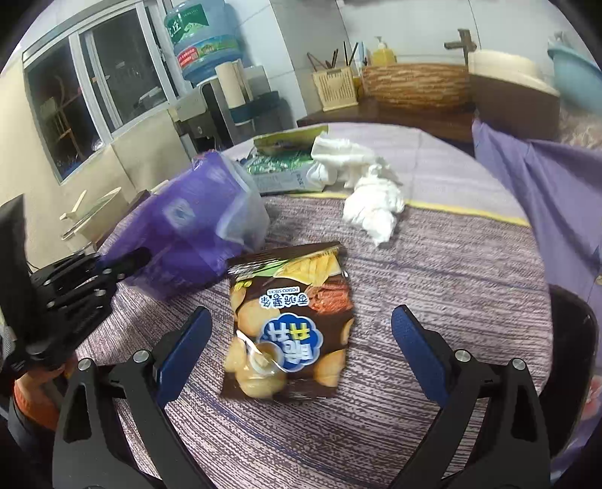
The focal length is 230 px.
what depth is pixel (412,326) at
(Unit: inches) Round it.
Around 3 in.
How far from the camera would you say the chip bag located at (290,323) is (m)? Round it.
Roughly 0.14 m.
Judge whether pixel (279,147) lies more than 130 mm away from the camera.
Yep.
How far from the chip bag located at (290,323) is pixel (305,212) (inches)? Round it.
About 6 in.
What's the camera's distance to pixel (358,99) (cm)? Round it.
I'd estimate 74 cm.
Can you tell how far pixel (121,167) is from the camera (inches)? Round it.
About 29 in.
